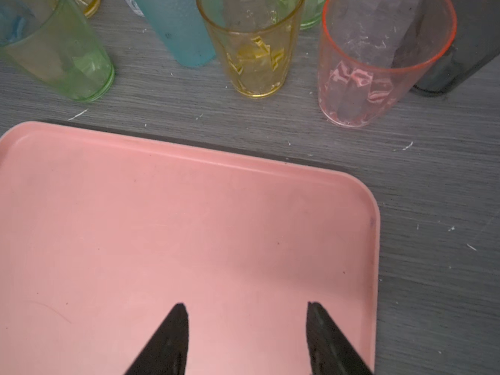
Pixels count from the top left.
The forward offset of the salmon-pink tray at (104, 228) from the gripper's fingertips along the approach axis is 13 cm.
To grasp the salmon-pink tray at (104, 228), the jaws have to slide left.
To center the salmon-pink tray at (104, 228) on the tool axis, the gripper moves 13 cm left and 6 cm down.
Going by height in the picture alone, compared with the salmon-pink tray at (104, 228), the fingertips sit lower.
